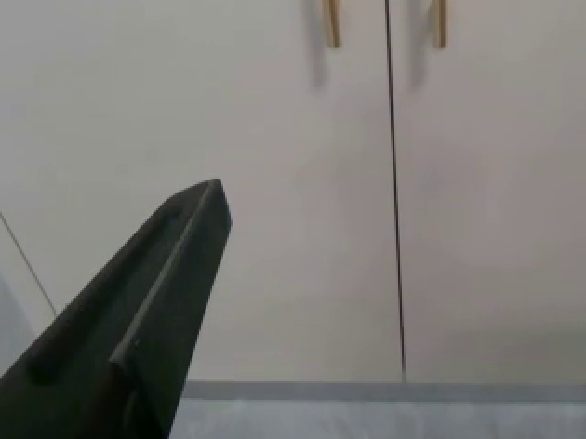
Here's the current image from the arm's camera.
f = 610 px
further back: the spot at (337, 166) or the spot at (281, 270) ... the spot at (281, 270)
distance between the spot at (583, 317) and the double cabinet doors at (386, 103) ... 32.7 centimeters
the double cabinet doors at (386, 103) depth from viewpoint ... 49.3 centimeters
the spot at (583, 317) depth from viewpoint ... 60.5 centimeters
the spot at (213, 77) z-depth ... 50.7 centimeters
